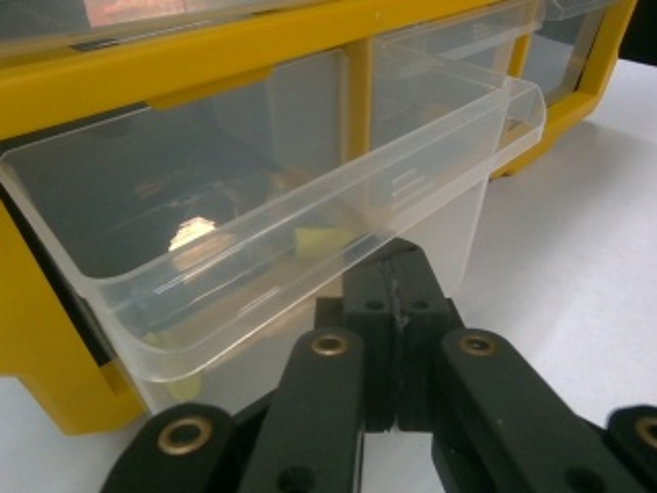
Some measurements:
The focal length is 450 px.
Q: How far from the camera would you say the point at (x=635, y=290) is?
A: about 20.9 cm
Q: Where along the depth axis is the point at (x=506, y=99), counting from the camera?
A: about 9.8 cm
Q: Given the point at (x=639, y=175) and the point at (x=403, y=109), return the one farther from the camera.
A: the point at (x=639, y=175)
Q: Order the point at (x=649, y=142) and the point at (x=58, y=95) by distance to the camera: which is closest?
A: the point at (x=58, y=95)
